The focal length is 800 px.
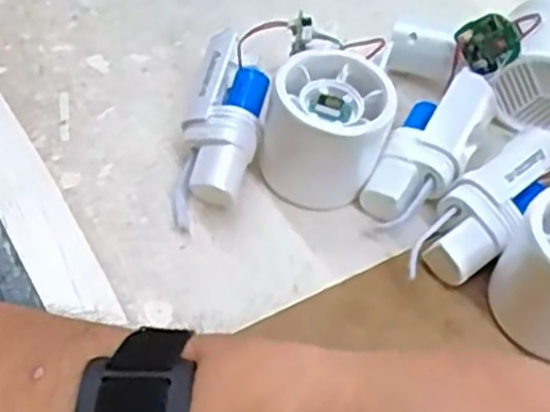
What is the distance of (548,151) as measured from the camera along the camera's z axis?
1.288 ft

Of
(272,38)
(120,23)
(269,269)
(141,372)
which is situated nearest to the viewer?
(141,372)

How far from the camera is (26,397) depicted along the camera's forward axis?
0.803 ft

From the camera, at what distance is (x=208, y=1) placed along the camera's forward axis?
48.5cm

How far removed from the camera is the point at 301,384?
24.3cm

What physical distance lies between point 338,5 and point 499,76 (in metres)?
0.125

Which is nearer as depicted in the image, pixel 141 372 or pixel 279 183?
pixel 141 372

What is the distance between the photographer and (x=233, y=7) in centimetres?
48.6

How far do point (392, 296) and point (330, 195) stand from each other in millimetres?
58

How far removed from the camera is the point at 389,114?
1.207 feet

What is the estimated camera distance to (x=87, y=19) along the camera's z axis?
0.464 metres

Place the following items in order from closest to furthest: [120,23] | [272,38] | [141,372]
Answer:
[141,372], [272,38], [120,23]

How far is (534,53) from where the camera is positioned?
0.416 meters

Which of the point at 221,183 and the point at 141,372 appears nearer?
the point at 141,372

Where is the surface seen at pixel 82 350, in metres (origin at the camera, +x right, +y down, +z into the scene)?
(-0.063, 0.047, 0.258)

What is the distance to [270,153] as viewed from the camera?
1.278ft

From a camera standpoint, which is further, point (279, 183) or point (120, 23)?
point (120, 23)

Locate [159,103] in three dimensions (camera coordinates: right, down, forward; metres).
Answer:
(-0.062, -0.055, 0.424)

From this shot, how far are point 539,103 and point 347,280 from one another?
0.518 feet

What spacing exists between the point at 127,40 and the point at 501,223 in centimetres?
23.0

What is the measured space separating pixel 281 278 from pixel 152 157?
0.301ft

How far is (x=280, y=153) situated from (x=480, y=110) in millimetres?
107

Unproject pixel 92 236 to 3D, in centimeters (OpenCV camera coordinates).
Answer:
(-8.6, 1.4, 37.0)
